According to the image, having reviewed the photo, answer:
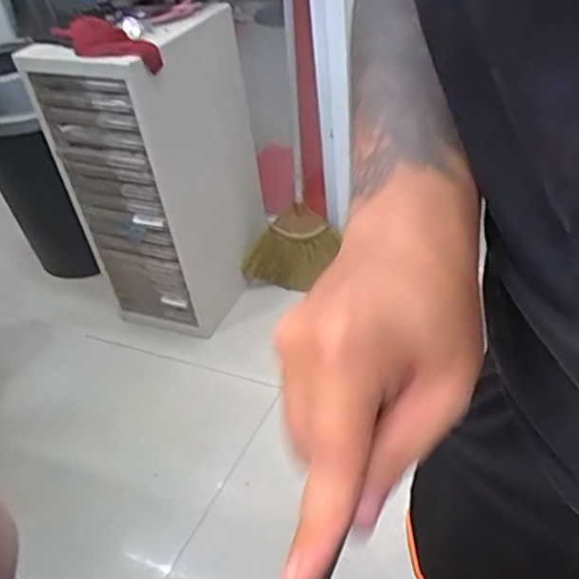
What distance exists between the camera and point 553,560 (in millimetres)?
411

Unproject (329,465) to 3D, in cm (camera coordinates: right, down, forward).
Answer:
(1.4, 6.0, 19.9)

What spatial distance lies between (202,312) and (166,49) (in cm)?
62.8

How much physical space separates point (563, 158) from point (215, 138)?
140.8cm

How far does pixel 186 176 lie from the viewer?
145.2cm

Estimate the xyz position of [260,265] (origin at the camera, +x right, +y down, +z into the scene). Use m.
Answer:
(-0.077, -0.064, 1.745)

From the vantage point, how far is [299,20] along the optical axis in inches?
57.24

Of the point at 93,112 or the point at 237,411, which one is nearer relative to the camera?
the point at 93,112

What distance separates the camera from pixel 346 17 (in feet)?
4.564

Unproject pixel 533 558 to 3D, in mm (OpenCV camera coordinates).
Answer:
(191, 211, 443)

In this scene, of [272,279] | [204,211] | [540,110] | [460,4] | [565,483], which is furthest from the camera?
[272,279]

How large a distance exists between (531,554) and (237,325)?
1306 millimetres

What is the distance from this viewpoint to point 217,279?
1.657m

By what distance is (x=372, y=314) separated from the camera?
202mm

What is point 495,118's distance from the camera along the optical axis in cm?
23.8

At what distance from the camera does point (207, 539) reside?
3.848 ft

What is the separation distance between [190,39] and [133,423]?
3.038 ft

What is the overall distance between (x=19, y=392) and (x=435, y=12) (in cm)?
163.8

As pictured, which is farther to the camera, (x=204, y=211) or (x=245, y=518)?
(x=204, y=211)

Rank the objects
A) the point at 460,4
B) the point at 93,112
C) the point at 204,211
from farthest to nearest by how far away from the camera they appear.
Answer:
the point at 204,211, the point at 93,112, the point at 460,4

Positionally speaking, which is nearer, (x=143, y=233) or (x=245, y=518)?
(x=245, y=518)

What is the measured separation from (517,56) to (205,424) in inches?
56.98

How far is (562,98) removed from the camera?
8.03 inches
